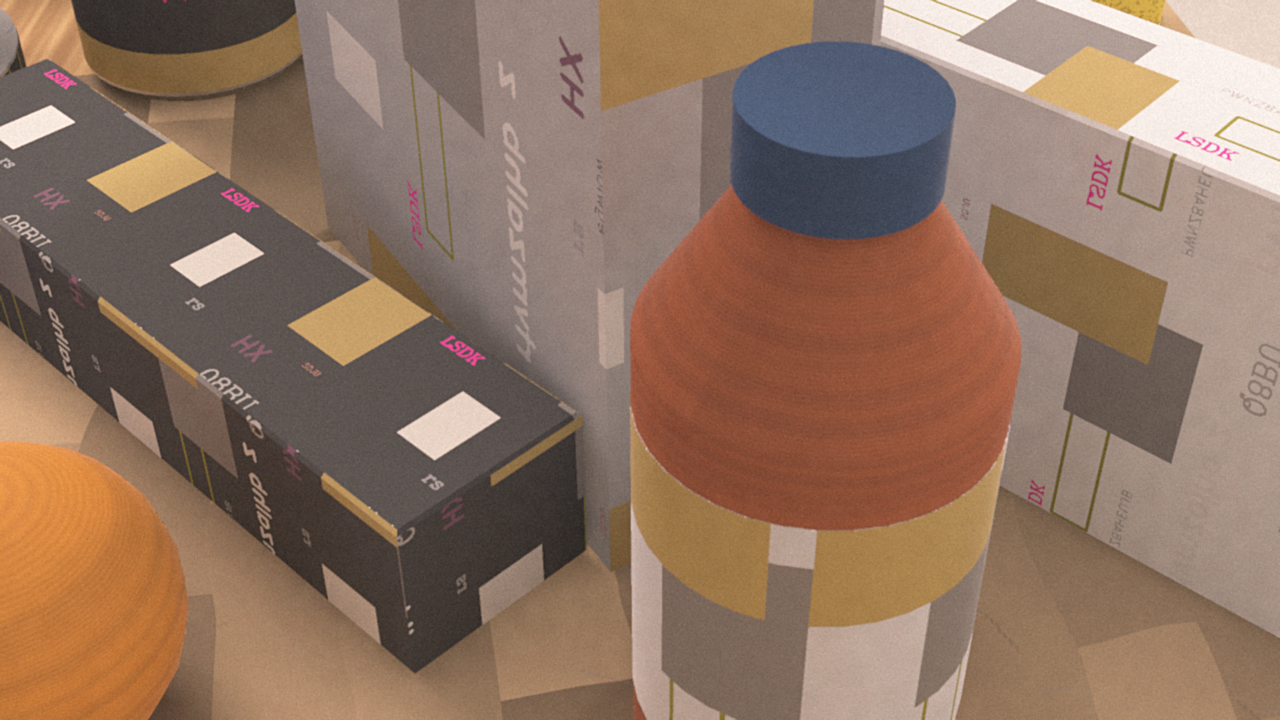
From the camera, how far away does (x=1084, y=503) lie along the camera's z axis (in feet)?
1.137

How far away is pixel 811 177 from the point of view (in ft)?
0.728

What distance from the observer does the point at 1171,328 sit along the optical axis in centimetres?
31.0

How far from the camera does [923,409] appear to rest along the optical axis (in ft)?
0.770

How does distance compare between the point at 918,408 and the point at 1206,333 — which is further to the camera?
the point at 1206,333

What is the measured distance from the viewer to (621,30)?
267 millimetres

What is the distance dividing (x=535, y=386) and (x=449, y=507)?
34 millimetres

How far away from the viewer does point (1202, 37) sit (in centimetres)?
232.7

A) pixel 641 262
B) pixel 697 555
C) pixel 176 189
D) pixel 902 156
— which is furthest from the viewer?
pixel 176 189

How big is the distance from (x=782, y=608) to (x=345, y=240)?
207 millimetres

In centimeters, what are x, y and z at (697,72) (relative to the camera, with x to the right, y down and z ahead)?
(0.9, -4.7, 28.0)

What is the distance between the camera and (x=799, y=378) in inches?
9.16

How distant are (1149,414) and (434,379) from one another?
137mm

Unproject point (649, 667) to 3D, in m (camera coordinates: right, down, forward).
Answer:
(0.002, 0.051, 0.286)

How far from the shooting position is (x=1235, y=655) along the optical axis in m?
0.326

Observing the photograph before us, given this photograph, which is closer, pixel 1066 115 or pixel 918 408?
pixel 918 408

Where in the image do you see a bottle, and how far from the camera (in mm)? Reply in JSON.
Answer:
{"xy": [818, 411], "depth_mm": 233}

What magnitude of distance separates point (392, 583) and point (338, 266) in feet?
0.261
